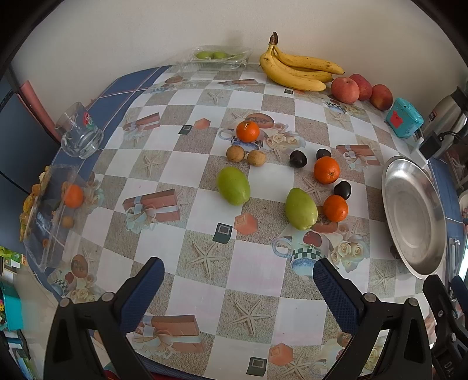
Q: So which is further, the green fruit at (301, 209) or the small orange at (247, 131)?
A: the small orange
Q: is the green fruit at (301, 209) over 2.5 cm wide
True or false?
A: true
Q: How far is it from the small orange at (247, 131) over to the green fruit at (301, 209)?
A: around 14 cm
